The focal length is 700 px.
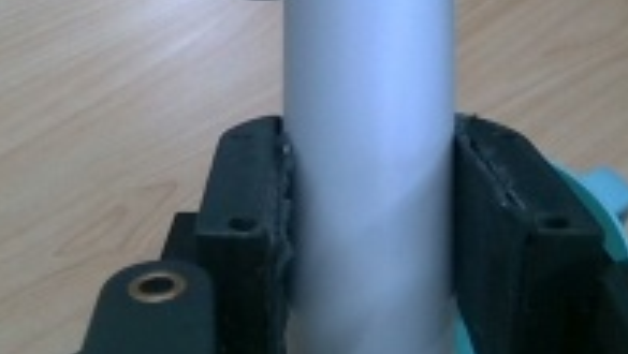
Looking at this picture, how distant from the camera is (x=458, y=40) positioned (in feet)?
1.34

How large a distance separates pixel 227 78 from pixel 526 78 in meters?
0.17

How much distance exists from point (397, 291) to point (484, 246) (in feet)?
0.04

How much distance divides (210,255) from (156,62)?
1.029 ft

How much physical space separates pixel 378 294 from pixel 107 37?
0.33 m

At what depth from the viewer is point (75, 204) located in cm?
30.9

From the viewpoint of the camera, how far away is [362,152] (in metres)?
0.09

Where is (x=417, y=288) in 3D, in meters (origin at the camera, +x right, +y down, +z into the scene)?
(0.013, 0.014, 0.093)

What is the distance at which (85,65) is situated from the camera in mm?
363

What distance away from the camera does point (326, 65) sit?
92mm

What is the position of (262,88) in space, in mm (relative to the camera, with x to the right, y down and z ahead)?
(-27, -47, 367)

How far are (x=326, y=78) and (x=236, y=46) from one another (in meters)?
0.30

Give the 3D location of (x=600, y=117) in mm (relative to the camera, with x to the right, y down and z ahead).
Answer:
(154, -33, 380)

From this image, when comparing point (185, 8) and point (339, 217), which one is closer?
point (339, 217)

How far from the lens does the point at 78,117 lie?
340 millimetres

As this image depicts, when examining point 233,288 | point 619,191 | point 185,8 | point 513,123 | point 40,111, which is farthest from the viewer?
point 185,8

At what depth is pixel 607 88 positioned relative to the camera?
15.57 inches

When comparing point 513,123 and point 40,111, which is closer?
point 40,111

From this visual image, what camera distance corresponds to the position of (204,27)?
1.288 ft

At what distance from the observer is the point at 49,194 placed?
1.019 ft

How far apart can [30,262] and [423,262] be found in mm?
237

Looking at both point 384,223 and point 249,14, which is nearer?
point 384,223

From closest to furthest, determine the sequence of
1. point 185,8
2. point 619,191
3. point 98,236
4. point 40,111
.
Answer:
point 619,191, point 98,236, point 40,111, point 185,8
